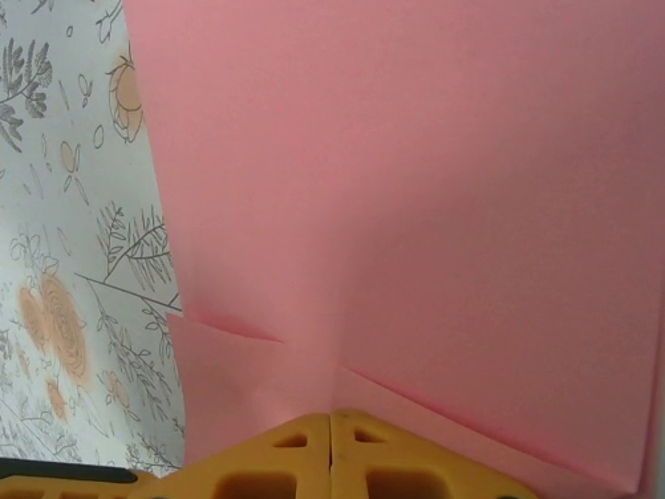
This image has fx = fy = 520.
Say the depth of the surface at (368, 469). Approximately 0.071 m.
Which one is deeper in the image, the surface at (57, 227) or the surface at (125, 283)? The surface at (57, 227).
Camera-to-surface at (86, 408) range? Approximately 0.204 m.
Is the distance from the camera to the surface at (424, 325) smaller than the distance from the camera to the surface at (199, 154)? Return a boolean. True
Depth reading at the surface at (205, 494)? Approximately 0.065 m.
